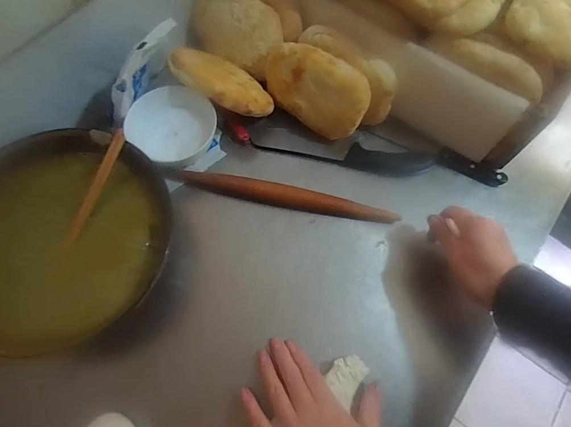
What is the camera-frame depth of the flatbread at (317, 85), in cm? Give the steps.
Edge pixels: (268, 55), (362, 118)
Physical span across the line of sight ≈ 15.3 cm
Span in the image = √((362 - 268)² + (118 - 55)²) = 113 px
Focal length ≈ 360 px
Depth = focal length × physical span / span in the image = 360 × 15.3 / 113 = 48.7 cm
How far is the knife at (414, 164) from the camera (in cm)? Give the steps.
Edge pixels: (343, 160), (507, 176)
Physical span across the line of sight ≈ 23.4 cm
Span in the image = √((507 - 343)² + (176 - 160)²) = 165 px
Depth = focal length × physical span / span in the image = 360 × 23.4 / 165 = 51.1 cm
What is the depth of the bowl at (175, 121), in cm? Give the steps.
Edge pixels: (122, 126), (216, 126)
Physical span across the line of sight ≈ 12.7 cm
Span in the image = 216 - 122 = 94 px
Depth = focal length × physical span / span in the image = 360 × 12.7 / 94 = 48.6 cm
